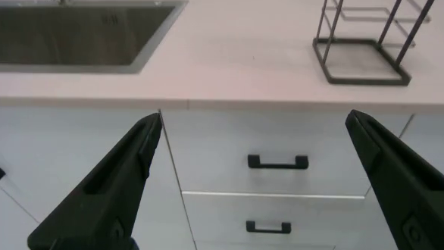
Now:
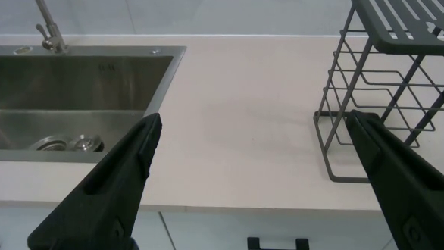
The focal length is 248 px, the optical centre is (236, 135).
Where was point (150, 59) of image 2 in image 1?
[151, 8]
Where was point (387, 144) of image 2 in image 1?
on the gripper
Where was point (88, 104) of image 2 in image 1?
[90, 58]
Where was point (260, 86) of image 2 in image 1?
[259, 25]
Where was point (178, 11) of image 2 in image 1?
out of view
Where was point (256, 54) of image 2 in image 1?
[256, 6]
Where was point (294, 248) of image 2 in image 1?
[293, 163]
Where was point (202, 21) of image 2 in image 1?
out of view
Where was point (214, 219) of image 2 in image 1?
[215, 122]
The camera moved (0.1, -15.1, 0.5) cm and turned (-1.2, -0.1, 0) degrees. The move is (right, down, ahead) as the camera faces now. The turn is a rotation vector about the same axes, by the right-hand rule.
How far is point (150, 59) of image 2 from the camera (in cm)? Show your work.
Match in image 1: (151, 8)
Lens distortion: small
Without the rotation = (151, 8) rotated by (1.2, 0.1, 0) degrees = (151, 1)
Disparity in y = 1 − 59 = -58 px
Pixels from centre = 1 − 135 = -134 px
Depth = (focal length × move down − pixels from centre × move ahead) / disparity = (248 × (-15.1) − (-134) × 0.5) / (-58) = (-3744.8 − (-67)) / (-58) = -3677.8 / (-58) = 63.4 cm
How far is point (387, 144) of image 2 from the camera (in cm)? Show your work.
Match in image 1: it moves with the camera, so can't triangulate
Depth by eye ≈ 10.2 cm
